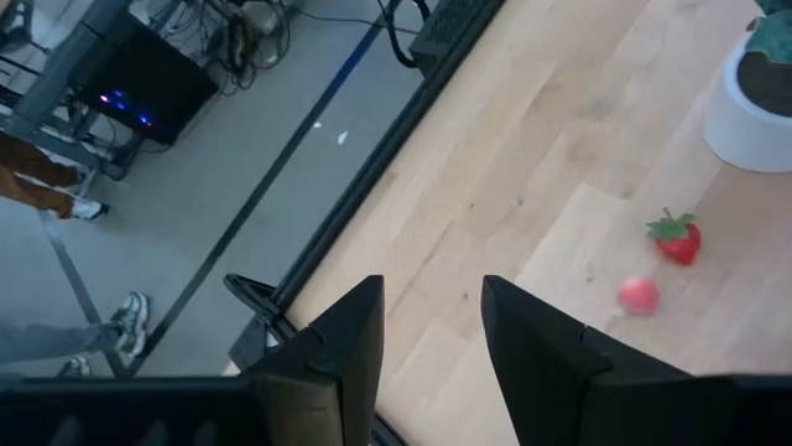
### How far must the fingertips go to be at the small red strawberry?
12.1 inches

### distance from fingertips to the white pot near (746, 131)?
13.5 inches

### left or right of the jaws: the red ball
Right

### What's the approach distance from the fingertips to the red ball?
7.6 inches

